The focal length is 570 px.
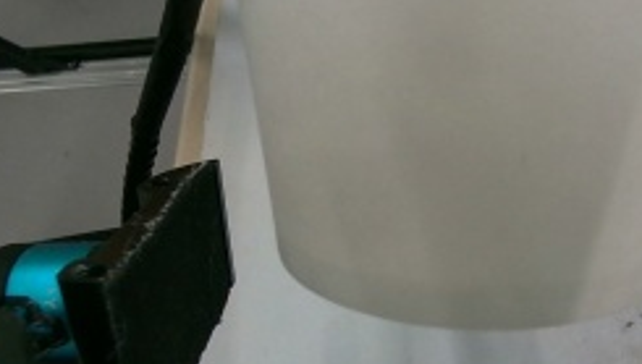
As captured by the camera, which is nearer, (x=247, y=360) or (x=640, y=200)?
(x=640, y=200)

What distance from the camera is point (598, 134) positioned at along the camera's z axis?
0.064 meters

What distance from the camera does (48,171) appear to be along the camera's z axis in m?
1.232

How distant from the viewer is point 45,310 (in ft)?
0.262

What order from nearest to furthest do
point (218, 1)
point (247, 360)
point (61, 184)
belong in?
point (247, 360) → point (218, 1) → point (61, 184)

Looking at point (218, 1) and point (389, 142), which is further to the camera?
point (218, 1)

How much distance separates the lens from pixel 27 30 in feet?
5.422

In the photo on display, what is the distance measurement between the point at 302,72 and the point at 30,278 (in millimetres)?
48

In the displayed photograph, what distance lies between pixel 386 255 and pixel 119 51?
4.797 feet

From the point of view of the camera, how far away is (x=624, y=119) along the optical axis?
64mm

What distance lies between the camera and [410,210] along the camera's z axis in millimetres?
70

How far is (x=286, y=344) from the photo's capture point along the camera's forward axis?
0.597ft

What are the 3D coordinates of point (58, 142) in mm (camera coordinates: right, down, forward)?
(-548, -80, 1293)

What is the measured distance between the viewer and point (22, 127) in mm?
1350

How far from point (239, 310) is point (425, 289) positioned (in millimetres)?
131

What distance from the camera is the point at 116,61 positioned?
1.435 m

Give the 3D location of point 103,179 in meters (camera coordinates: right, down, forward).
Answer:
(-0.424, -0.002, 1.193)

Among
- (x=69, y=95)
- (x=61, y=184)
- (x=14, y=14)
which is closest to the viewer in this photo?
(x=61, y=184)

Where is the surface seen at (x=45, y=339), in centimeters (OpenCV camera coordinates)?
(-3.5, 2.0, 7.7)

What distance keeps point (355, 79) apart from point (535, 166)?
0.024 metres

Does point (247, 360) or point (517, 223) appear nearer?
point (517, 223)
